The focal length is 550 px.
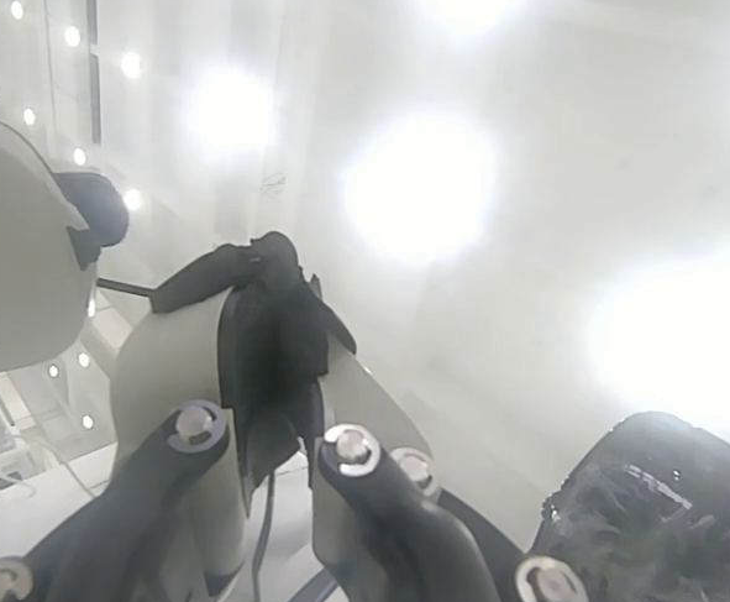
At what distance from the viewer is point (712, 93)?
2920 mm

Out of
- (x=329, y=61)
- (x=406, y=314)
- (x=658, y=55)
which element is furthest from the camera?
(x=406, y=314)

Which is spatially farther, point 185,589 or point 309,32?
point 309,32

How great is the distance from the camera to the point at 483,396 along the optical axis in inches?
177.86

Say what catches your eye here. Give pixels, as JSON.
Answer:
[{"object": "dark zip tie", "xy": [127, 289]}]

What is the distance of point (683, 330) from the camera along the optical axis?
11.723ft

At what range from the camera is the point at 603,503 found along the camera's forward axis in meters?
0.524

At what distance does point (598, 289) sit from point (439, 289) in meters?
1.104

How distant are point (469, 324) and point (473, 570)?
4286 millimetres

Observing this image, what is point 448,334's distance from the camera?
4.441m

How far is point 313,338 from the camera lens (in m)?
0.115

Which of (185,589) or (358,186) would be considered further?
(358,186)

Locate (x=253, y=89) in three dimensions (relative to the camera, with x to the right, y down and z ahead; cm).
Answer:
(-101.8, -184.7, 473.4)

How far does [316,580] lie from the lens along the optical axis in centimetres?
42.3

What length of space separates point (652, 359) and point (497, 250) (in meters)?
1.150

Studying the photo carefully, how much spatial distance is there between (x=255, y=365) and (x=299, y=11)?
466.4 cm

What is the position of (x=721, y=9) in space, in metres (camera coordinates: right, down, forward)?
(1.558, -1.308, 2.760)

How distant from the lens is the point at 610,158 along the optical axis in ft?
10.836
